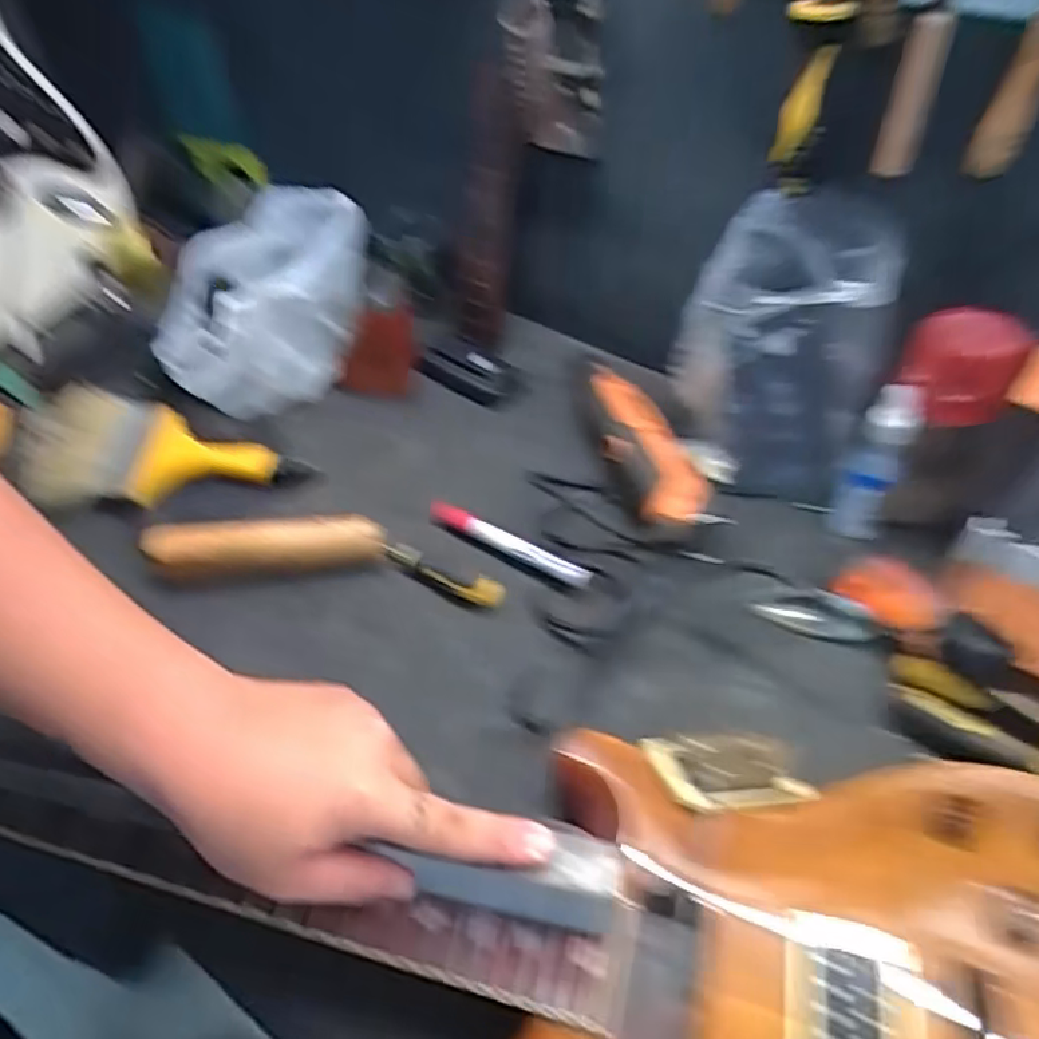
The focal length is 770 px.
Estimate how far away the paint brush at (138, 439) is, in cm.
66.6
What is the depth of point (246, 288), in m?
0.655
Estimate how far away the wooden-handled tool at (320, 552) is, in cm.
59.1
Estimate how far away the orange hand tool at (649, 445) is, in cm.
65.0
